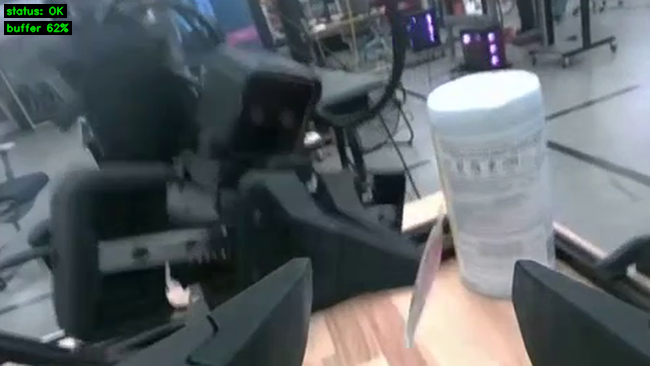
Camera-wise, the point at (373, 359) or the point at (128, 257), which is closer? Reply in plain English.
The nearer one is the point at (128, 257).
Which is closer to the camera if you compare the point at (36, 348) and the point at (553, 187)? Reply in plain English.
The point at (36, 348), I think.
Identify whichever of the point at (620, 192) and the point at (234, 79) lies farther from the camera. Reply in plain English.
The more distant is the point at (620, 192).
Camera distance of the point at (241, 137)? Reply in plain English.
It's about 21.9 centimeters away.
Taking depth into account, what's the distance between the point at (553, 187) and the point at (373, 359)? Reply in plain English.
About 214.1 centimeters.
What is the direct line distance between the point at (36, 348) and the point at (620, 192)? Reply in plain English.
I'd say 230.3 centimeters.
